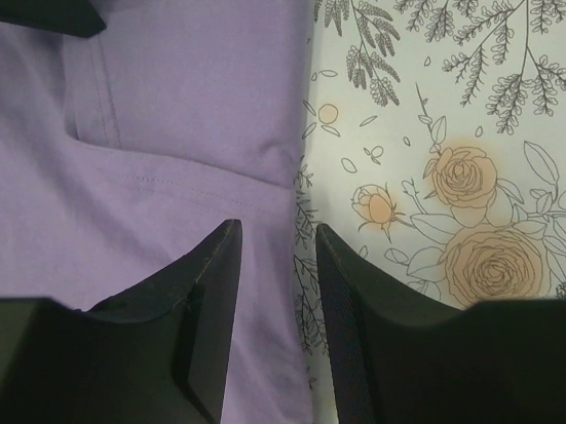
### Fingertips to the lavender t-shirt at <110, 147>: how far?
The gap from the gripper tips to the lavender t-shirt at <110, 147> is around 0.105 m.

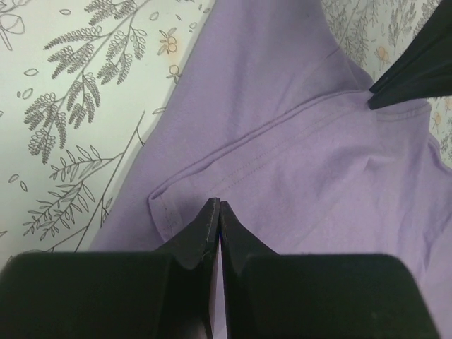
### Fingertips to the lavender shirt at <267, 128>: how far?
The gap from the gripper tips to the lavender shirt at <267, 128> is around 0.068 m.

